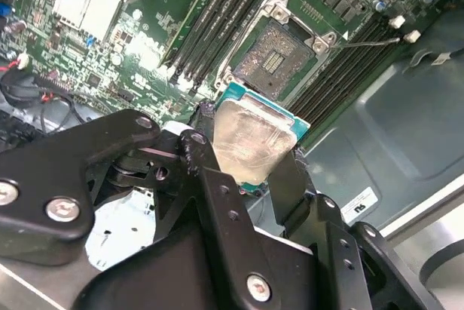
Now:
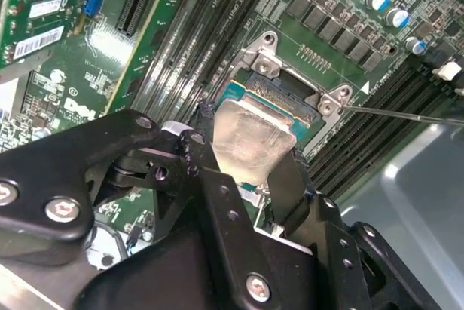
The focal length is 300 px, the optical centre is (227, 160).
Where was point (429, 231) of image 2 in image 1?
[382, 129]
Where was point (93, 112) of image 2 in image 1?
[157, 43]
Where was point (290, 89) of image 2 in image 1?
[294, 33]
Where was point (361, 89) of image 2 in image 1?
[343, 36]
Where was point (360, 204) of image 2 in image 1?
[340, 126]
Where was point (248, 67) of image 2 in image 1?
[268, 14]
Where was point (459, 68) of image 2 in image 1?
[404, 19]
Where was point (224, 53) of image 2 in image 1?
[252, 4]
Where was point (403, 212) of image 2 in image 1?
[368, 122]
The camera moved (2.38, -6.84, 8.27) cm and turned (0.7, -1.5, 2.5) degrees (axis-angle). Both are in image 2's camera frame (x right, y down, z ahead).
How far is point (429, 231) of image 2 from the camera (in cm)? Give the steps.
Same point in image 1: (382, 129)
Lens distortion: small
With the camera's turn undone = (382, 129) rotated by (-0.7, 1.5, -2.5) degrees = (390, 125)
Disparity in y = 125 - 231 = -106 px
Pixels from centre = 125 - 160 = -35 px
Depth = (focal length * move down - pixels from centre * move ahead) / disparity = (300 * (-6.84) - (-35) * 8.27) / (-106) = (-2052 - (-289.45)) / (-106) = -1762.55 / (-106) = 16.6 cm
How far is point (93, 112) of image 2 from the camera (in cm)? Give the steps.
Same point in image 1: (157, 43)
Lens distortion: small
With the camera's turn undone = (157, 43) rotated by (-0.7, 1.5, -2.5) degrees = (161, 51)
Disparity in x = 161 - 93 = 68 px
Pixels from centre = 161 - 227 = -66 px
Depth = (focal length * move right - pixels from centre * move ahead) / disparity = (300 * 2.38 - (-66) * 8.27) / 68 = (714 - (-545.82)) / 68 = 1259.82 / 68 = 18.5 cm
